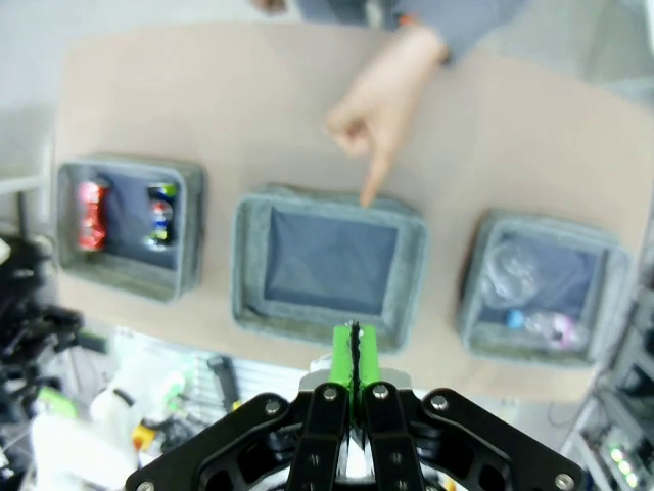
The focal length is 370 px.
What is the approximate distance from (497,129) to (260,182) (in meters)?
0.39

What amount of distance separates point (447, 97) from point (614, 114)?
327 mm

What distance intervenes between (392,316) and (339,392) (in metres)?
0.52

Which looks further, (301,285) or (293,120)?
(301,285)

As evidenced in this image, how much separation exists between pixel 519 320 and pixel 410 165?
0.32m

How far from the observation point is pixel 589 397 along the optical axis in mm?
1586

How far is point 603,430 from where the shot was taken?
161.5 cm

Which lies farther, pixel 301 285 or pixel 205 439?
pixel 301 285

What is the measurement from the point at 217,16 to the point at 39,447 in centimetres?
160.7

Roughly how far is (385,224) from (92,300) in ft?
2.07

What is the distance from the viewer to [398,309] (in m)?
0.61

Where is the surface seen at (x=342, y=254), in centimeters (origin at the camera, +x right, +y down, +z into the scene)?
(3.0, -0.1, 61.0)

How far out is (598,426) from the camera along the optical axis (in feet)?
5.27

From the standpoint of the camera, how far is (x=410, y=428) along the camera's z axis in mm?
99

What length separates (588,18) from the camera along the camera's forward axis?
1.12m

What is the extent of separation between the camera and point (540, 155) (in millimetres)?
531

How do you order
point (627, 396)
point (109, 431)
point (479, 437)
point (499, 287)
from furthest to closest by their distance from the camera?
1. point (627, 396)
2. point (109, 431)
3. point (499, 287)
4. point (479, 437)

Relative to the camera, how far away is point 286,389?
86.7 centimetres

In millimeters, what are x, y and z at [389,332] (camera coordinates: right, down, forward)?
(110, 132, 619)

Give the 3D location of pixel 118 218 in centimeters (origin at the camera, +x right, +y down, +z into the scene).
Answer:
(-39.6, -7.0, 64.5)

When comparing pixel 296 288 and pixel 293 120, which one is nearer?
pixel 293 120

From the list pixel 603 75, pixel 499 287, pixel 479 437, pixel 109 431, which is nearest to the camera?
pixel 479 437

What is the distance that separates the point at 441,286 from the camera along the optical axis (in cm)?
60.7
